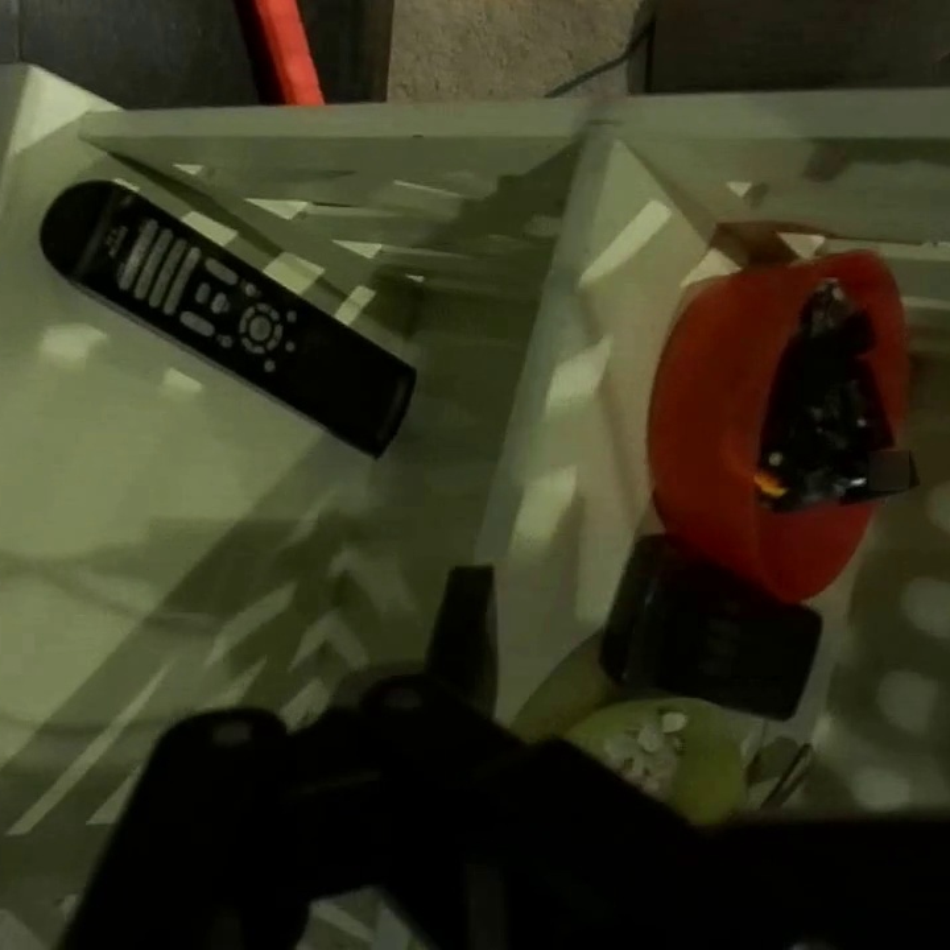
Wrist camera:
the black remote seen at <128, 252> width across: 53 millimeters
object length the black remote seen at <128, 252>: 230 millimeters
the red bowl seen at <785, 549> to the black remote seen at <128, 252> dist: 333 millimeters
